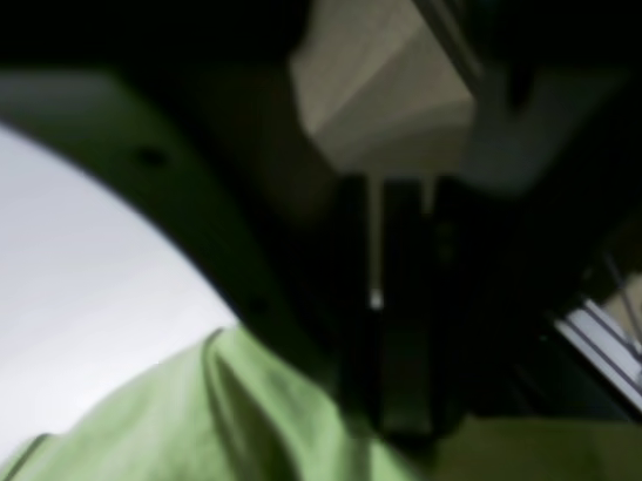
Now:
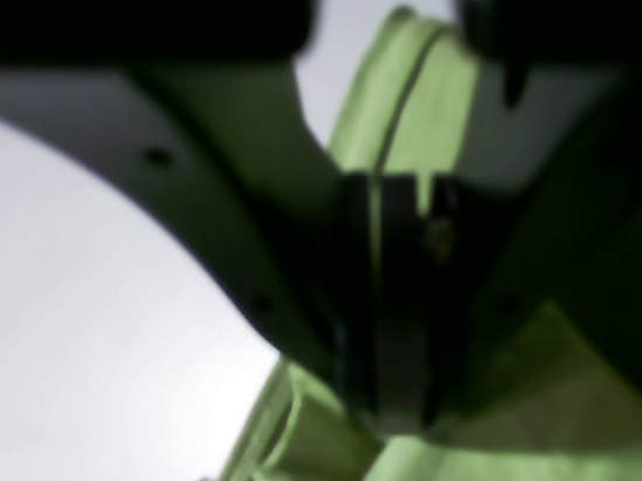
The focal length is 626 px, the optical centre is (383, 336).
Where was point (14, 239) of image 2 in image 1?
out of view
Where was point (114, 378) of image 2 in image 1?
out of view
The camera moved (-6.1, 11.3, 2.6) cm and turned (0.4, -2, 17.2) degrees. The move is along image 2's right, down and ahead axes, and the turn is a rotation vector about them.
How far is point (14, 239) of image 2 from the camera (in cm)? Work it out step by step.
In image 1: out of view, so can't triangulate
Depth by eye ~ 30.8 cm
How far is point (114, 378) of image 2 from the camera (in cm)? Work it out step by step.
In image 1: out of view, so can't triangulate
Depth by eye ~ 21.8 cm
